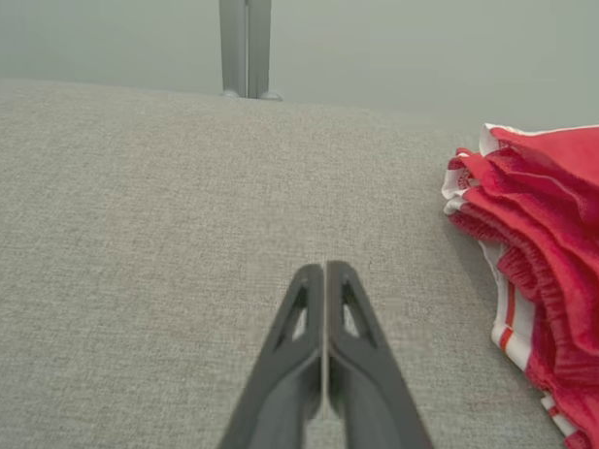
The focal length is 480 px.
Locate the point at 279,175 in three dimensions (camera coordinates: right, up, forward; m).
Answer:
(-0.013, 0.031, 0.302)

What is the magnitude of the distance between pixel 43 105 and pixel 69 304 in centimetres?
22.4

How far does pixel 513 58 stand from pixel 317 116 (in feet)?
1.411

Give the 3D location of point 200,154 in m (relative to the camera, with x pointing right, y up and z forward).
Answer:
(-0.064, 0.045, 0.315)

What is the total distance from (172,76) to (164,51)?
35 mm

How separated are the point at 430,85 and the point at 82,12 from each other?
0.496 meters

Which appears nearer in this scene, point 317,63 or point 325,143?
point 325,143

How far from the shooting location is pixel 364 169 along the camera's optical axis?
32.0 cm

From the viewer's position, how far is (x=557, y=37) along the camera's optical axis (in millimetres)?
659

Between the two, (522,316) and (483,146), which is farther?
(483,146)

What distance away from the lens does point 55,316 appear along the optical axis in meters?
0.204

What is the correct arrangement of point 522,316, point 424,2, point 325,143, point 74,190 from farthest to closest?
point 424,2 → point 325,143 → point 74,190 → point 522,316

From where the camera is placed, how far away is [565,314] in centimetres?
17.6

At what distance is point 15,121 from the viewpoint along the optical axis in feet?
1.114

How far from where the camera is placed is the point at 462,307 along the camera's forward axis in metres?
0.226

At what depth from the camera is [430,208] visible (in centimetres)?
28.8

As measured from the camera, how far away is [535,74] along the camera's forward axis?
2.264ft

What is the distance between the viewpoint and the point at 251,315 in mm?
212

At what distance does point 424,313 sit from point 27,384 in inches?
6.63

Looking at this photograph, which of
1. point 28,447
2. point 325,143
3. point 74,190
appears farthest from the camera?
point 325,143

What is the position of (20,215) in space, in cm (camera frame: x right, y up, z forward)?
(-14.8, 0.4, 25.4)

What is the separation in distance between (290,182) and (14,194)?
15.7 cm

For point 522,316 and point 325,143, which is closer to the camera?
point 522,316
